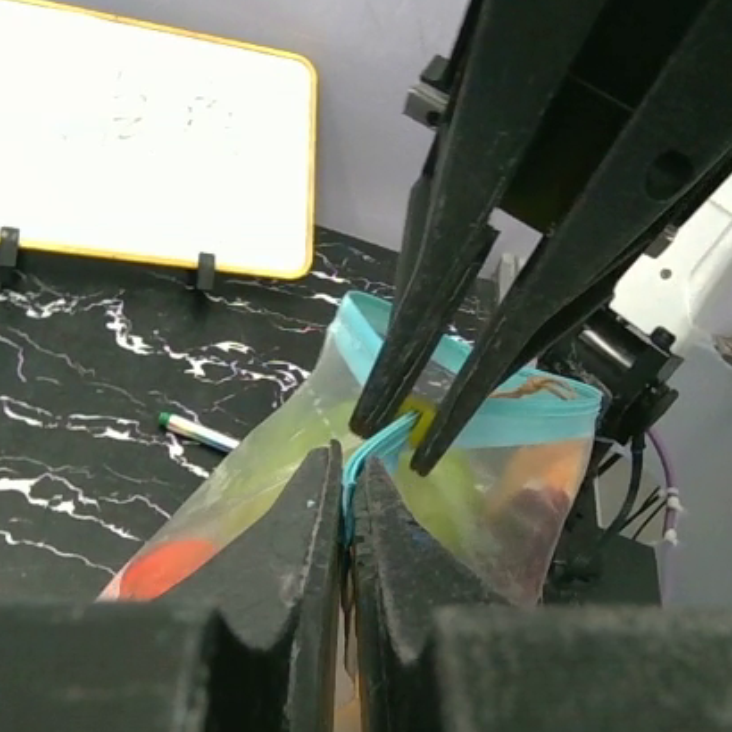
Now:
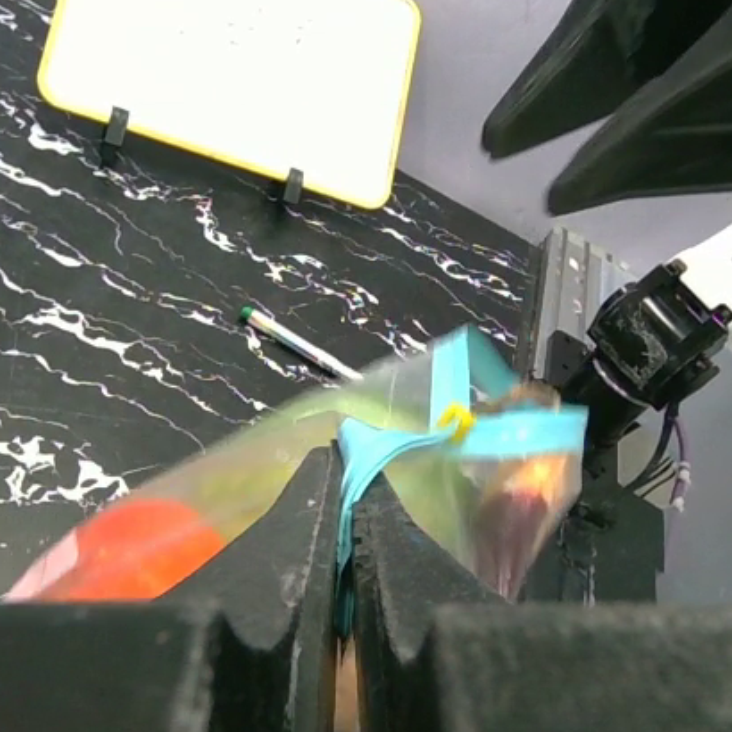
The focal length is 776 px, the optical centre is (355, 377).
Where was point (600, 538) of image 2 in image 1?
[586, 593]
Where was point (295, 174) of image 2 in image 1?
[205, 258]
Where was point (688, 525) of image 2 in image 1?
[685, 558]
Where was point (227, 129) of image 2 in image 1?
[127, 226]
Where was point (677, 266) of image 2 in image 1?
[607, 296]
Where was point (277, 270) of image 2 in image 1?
[199, 364]
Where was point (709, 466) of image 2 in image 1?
[702, 485]
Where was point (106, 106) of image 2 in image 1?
out of view
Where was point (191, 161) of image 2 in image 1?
[97, 266]
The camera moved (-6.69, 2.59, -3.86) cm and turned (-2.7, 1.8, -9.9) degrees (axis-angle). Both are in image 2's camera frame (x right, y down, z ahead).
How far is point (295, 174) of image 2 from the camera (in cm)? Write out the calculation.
Same point in image 1: (205, 258)
Lens distortion: small
Corrected for the turn = (205, 258) rotated by (2.7, -1.8, 9.9) degrees = (204, 193)
Shift in x = 204 - 295 = -91 px
Pixels from centre = 204 - 355 = -151 px
Depth = (focal length · move right - pixels from centre · move ahead) / shift = (776 · (-6.69) - (-151) · (-3.86)) / (-91) = (-5191.44 - 582.86) / (-91) = -5774.3 / (-91) = 63.5 cm
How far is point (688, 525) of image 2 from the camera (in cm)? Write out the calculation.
Same point in image 1: (685, 558)
Lens distortion: small
Corrected for the turn = (685, 558) rotated by (2.7, -1.8, 9.9) degrees = (621, 569)
Shift in x = 621 - 688 = -67 px
Pixels from centre = 621 - 355 = 266 px
Depth = (focal length · move right - pixels from centre · move ahead) / shift = (776 · (-6.69) - 266 · (-3.86)) / (-67) = (-5191.44 - (-1026.76)) / (-67) = -4164.68 / (-67) = 62.2 cm
